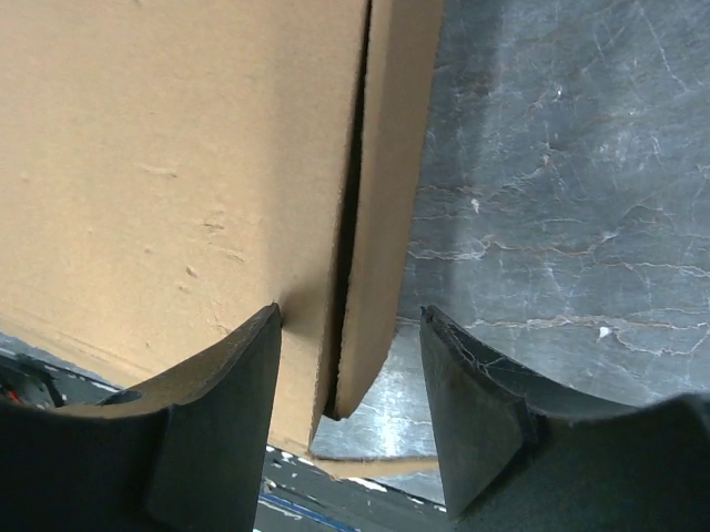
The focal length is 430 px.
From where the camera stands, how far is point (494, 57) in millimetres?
161

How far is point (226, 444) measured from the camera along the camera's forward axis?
8.3cm

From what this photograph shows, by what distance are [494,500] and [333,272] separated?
0.081 m

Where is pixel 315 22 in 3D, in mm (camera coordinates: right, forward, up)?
(-11, 115, 66)

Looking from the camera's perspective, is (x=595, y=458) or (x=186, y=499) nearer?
(x=595, y=458)

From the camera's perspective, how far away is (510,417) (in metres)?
0.064

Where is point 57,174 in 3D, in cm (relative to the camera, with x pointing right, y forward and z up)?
(-12.1, 17.5, 3.8)

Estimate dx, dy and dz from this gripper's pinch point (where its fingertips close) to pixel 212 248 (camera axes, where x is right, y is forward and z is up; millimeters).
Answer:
(-49, 4, 23)

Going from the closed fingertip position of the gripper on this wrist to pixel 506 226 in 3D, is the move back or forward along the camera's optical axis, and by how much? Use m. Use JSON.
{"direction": "forward", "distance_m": 0.037}

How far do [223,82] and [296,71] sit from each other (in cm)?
2.6

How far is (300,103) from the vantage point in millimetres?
124

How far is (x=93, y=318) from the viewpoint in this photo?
19.4cm

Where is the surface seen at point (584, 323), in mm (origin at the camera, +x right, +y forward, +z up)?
(101, 190, -25)

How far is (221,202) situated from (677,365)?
7.71 inches

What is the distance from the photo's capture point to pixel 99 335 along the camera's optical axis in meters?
0.197

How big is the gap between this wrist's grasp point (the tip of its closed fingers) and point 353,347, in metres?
0.019

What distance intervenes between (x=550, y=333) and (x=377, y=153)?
126 millimetres

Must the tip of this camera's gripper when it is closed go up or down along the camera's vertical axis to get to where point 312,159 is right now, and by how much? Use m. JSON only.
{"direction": "up", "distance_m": 0.049}

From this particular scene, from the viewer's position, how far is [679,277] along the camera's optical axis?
167 millimetres

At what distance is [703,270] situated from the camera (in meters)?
0.163

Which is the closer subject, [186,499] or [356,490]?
[186,499]

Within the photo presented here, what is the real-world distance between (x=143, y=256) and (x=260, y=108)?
80mm

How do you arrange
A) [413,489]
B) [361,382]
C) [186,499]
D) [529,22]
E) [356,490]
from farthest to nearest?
[356,490] > [413,489] > [361,382] > [529,22] > [186,499]

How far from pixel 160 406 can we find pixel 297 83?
0.306 feet

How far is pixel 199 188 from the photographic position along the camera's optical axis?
0.147 m

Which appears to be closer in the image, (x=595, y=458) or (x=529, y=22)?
(x=595, y=458)

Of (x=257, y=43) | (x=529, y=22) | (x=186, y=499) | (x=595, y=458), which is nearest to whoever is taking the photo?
(x=595, y=458)
